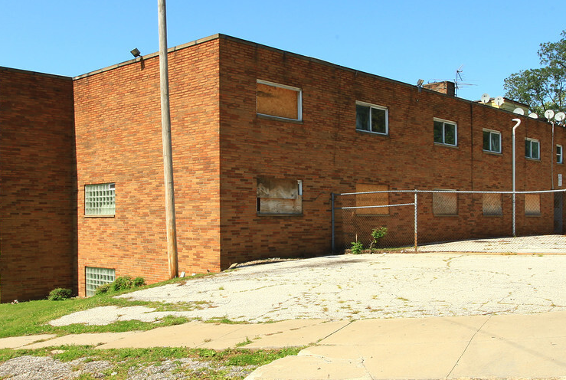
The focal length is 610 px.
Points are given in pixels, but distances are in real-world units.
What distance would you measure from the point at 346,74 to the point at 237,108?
15.8 ft

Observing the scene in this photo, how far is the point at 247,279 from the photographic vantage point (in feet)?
44.7

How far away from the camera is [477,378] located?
19.8 feet

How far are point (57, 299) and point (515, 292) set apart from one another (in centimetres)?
1379

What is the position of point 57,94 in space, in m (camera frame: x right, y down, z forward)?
(-7.71, -3.27, 20.61)

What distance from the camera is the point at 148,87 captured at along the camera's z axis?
1774cm

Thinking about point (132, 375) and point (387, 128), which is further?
point (387, 128)

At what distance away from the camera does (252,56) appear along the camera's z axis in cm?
1637

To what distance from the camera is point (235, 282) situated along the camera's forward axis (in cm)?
1339

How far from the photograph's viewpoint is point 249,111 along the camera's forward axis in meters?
16.3

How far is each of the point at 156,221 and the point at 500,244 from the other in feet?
38.5

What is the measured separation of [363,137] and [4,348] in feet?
43.0

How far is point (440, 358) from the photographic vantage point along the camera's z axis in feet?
22.1

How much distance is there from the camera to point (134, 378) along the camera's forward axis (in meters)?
7.01

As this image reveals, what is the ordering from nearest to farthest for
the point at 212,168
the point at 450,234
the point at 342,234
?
the point at 212,168
the point at 342,234
the point at 450,234

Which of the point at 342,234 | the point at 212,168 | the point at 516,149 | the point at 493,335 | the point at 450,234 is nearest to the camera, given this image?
the point at 493,335

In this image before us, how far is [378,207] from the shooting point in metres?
19.6

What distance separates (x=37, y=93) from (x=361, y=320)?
15608mm

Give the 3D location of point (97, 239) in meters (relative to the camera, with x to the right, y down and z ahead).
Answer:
(-6.01, 1.59, 19.80)

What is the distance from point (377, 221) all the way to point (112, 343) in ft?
41.4

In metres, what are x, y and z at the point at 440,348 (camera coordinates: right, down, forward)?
(1.80, 1.81, 7.09)

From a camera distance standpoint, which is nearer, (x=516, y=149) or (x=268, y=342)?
(x=268, y=342)

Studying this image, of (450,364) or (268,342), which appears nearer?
(450,364)
